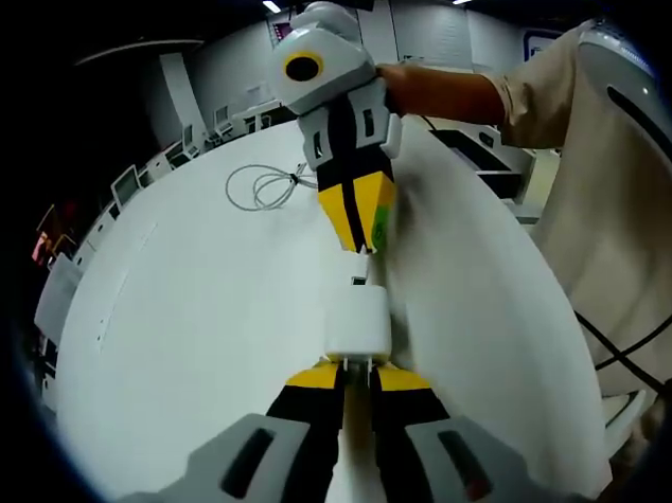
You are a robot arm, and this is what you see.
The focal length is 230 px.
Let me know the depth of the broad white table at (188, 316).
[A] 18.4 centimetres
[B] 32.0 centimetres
A

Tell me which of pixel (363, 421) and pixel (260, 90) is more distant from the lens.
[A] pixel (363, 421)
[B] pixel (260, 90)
B

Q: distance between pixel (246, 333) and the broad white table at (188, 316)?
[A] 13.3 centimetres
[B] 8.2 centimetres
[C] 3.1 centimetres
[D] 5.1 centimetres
B

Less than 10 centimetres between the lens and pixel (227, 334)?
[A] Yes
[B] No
B

